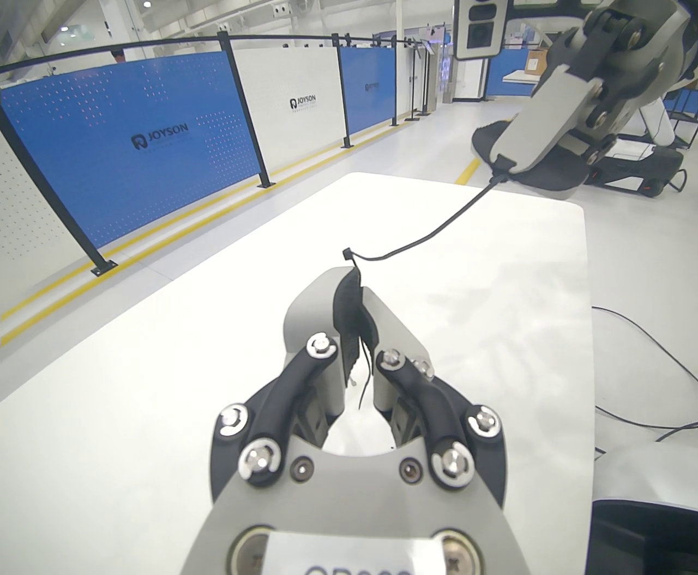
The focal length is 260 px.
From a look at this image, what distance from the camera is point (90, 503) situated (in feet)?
0.68

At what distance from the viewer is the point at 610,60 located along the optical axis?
0.433 feet

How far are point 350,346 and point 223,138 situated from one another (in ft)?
7.95

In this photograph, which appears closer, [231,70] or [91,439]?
[91,439]

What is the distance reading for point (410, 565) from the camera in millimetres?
44

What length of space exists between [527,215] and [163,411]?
25.81 inches

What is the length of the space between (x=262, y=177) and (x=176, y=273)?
1.25m

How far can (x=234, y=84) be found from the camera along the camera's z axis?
1.88 m

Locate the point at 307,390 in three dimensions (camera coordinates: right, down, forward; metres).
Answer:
(-0.015, 0.032, 0.081)

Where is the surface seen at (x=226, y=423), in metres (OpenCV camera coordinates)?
(-0.036, 0.038, 0.072)

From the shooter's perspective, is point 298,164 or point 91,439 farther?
point 298,164

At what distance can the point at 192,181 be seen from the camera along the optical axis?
1887 mm

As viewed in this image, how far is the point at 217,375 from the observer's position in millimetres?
301

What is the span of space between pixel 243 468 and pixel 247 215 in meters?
2.26

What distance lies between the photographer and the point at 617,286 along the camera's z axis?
3.792 feet

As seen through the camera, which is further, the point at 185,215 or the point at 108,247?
the point at 185,215

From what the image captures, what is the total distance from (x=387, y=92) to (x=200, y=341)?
171.51 inches

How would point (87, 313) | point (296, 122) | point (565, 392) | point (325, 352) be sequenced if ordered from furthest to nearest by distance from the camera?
point (296, 122), point (87, 313), point (565, 392), point (325, 352)

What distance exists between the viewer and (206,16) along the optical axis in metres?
3.74

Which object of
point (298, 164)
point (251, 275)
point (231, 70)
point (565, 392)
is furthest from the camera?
point (298, 164)

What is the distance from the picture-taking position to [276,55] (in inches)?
82.81

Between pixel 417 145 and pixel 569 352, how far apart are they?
338.0 cm

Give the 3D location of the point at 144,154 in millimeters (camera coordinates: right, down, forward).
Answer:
(-1330, -847, 1569)
